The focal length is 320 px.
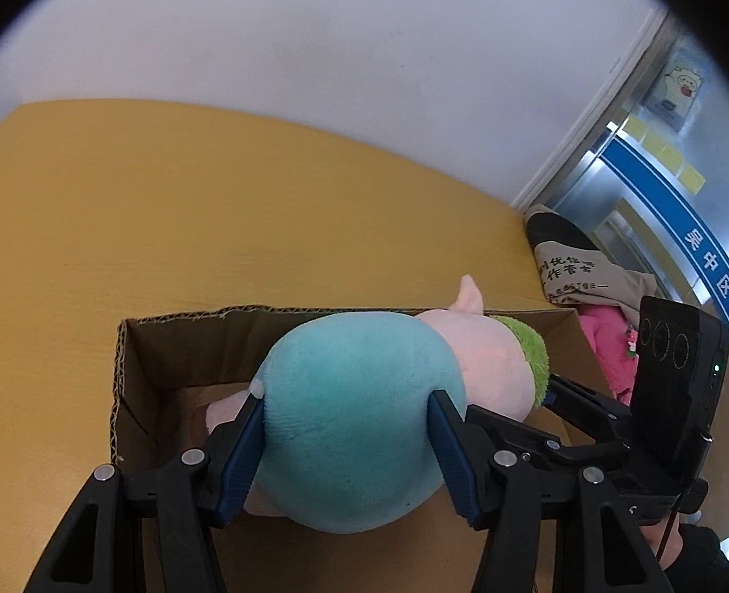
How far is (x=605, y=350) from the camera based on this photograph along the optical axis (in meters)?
0.439

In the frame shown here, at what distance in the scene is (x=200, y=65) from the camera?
377 mm

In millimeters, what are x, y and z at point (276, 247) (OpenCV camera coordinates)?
(-85, -48, 297)

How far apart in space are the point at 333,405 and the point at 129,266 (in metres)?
0.213

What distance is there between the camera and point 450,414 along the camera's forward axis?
97mm

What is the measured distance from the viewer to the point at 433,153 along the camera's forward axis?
0.682 meters

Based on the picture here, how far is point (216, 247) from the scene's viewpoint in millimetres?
260

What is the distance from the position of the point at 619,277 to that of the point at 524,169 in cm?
43.9

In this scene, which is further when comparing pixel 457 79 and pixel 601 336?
pixel 457 79

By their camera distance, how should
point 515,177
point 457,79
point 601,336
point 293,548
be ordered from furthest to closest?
point 515,177
point 457,79
point 601,336
point 293,548

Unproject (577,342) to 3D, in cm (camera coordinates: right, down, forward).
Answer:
(27.4, 5.6, 33.7)

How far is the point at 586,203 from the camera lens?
79.1 cm

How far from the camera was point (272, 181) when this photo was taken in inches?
14.48

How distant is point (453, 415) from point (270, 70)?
22.90 inches

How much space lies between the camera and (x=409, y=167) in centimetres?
63.2

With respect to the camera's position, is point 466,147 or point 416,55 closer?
point 416,55

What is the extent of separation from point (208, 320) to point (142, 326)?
32 millimetres

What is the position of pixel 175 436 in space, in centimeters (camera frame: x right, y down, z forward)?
(-10.9, 8.1, 14.7)

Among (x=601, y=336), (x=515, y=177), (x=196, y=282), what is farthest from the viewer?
(x=515, y=177)

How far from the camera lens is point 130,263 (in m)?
0.202

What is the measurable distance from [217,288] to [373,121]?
1.682 ft

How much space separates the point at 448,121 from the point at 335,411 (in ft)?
2.302

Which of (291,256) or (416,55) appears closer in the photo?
(291,256)
